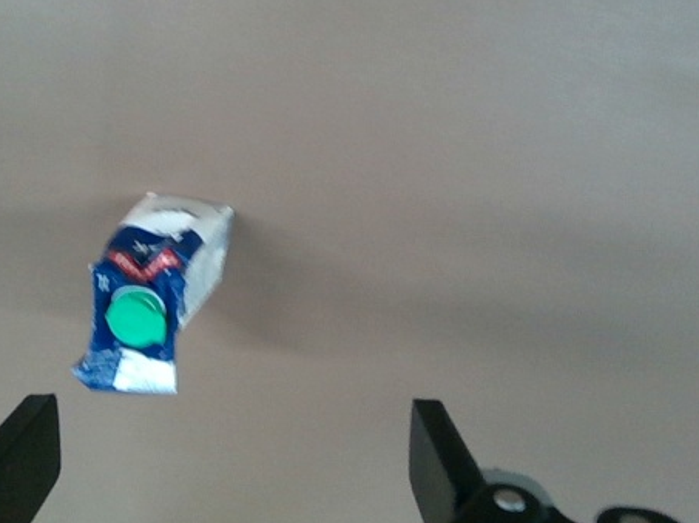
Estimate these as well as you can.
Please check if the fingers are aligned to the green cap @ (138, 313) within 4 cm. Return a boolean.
false

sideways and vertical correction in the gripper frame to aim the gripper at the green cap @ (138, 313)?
2.7 in left, 1.1 in down

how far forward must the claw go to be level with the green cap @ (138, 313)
7.1 in

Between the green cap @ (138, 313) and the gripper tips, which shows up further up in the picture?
the green cap @ (138, 313)

